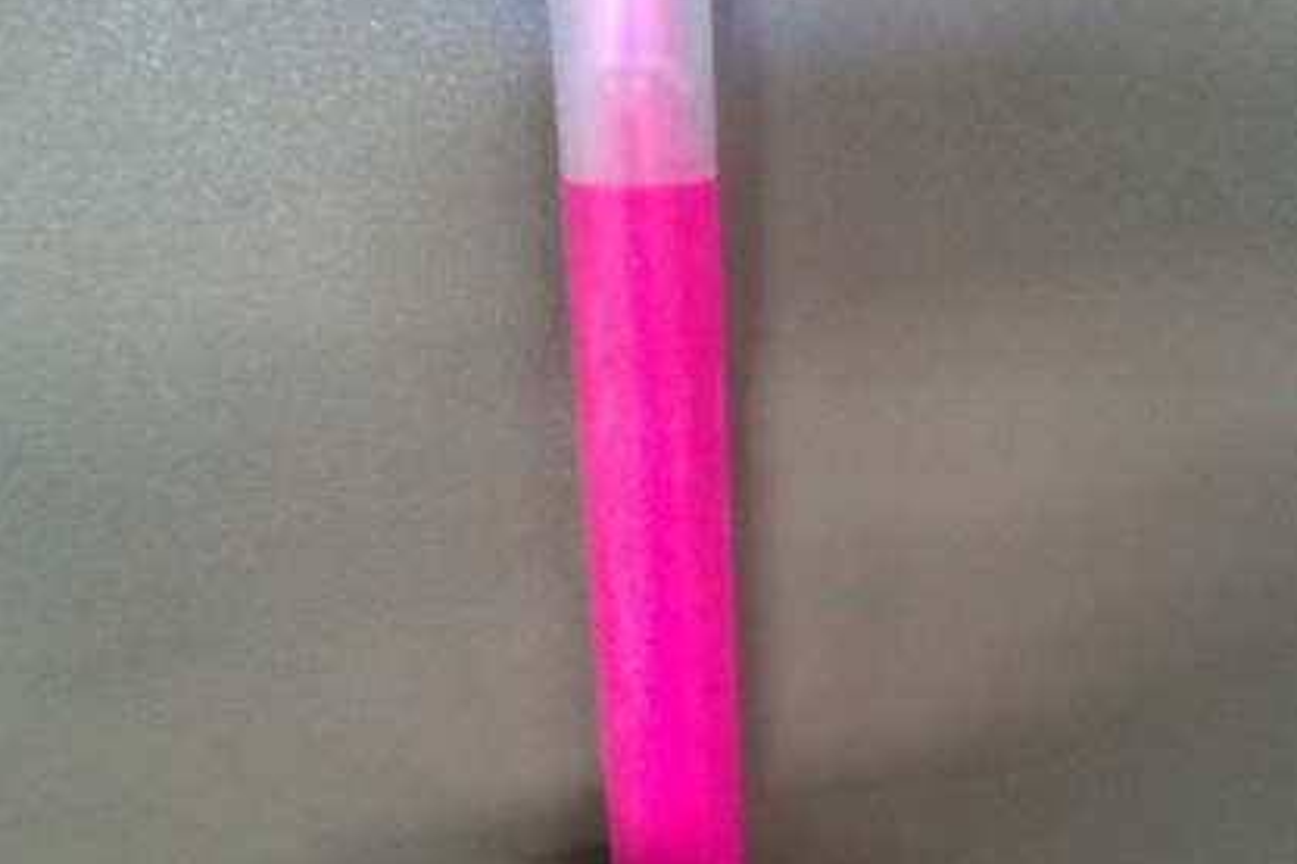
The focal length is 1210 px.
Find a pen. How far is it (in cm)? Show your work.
Location: (646, 616)
Edge pixels: (574, 394), (727, 388)
Span in the image = sqrt((727 - 574)^2 + (394 - 388)^2) = 153 px
Real span: about 1.6 cm
Distance = focal length * real span / span in the image = 1210 * 1.6 / 153 = 12.7 cm
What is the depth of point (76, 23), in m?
0.120
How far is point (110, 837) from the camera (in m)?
0.152
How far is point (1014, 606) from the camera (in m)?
0.139
